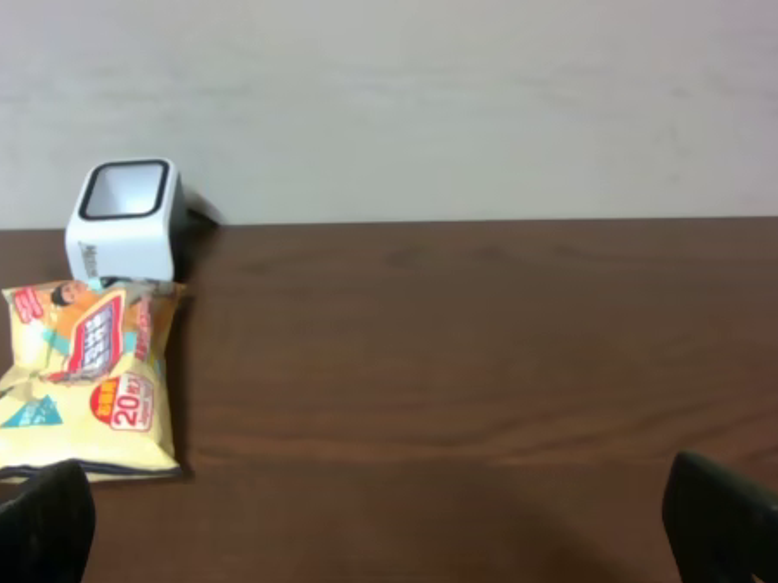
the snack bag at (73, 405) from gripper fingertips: 26 centimetres.
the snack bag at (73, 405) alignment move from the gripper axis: Left: 16 centimetres, down: 10 centimetres.
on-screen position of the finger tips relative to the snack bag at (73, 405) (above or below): Below.
